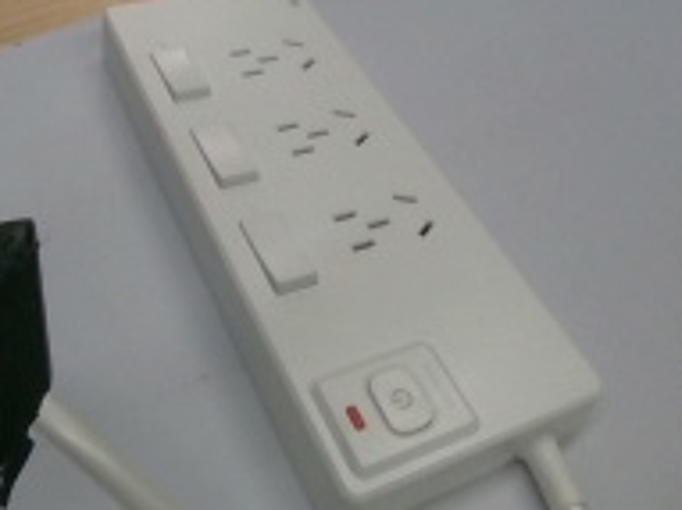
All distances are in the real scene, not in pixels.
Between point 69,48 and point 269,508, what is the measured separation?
209 mm

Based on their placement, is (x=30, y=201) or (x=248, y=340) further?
(x=30, y=201)

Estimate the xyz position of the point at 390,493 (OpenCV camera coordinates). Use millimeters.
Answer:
(12, 60, 199)

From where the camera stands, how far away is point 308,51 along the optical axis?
0.302 meters

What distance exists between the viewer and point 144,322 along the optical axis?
0.240 metres

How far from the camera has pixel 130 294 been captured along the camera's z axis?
9.69 inches

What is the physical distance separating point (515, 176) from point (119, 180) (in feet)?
0.509

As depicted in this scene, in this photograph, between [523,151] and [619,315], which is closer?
[619,315]

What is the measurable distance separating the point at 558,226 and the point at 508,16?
14.2 cm

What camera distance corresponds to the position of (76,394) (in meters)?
0.222

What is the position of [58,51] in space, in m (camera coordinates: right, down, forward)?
(-0.118, -0.085, 0.313)

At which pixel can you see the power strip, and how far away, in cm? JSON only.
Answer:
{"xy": [341, 244], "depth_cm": 24.2}

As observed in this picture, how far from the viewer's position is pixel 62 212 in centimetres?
26.1

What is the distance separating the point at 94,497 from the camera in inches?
8.05

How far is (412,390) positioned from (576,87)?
0.209 meters

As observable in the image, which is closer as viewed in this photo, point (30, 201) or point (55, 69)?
point (30, 201)

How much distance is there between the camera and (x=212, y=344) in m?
0.240

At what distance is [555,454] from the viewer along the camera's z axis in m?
0.224
